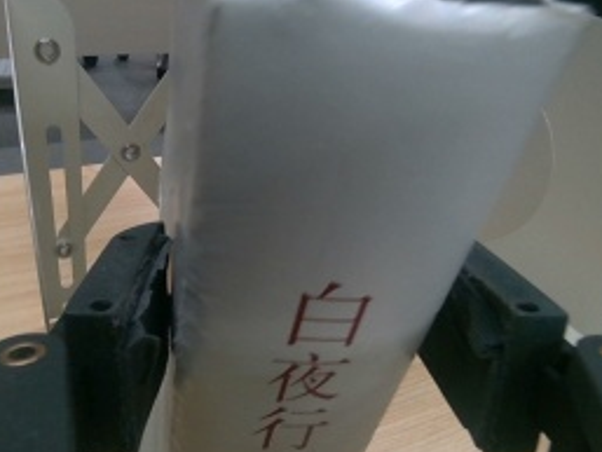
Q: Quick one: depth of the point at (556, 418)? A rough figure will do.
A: About 7 centimetres from the camera.
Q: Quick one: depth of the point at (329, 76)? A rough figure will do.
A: About 5 centimetres from the camera.
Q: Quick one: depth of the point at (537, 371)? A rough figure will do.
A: About 8 centimetres from the camera.
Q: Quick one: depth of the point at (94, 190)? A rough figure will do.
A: About 23 centimetres from the camera.
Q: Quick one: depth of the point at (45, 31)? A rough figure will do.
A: About 18 centimetres from the camera.
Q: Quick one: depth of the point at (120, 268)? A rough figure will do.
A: About 8 centimetres from the camera.
